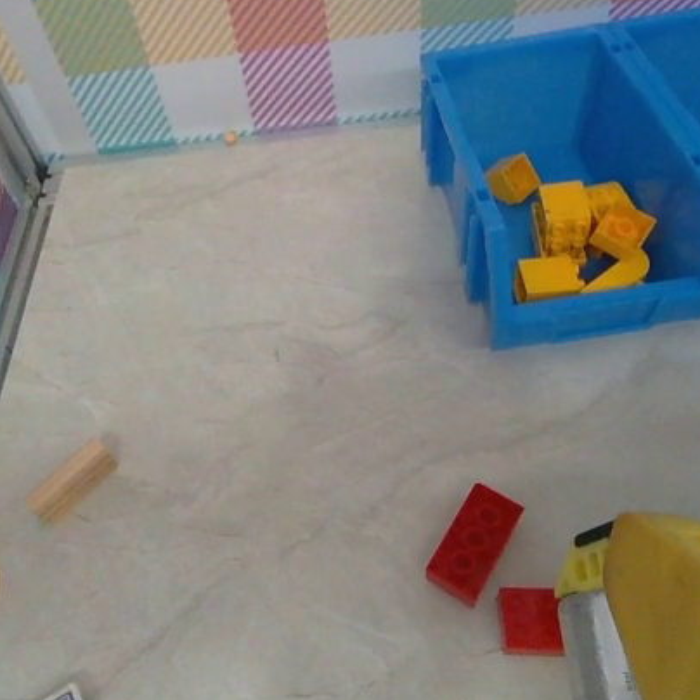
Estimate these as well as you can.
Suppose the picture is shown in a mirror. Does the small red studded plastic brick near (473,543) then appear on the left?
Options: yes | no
yes
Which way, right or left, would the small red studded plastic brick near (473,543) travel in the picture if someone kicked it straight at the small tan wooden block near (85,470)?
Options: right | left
left
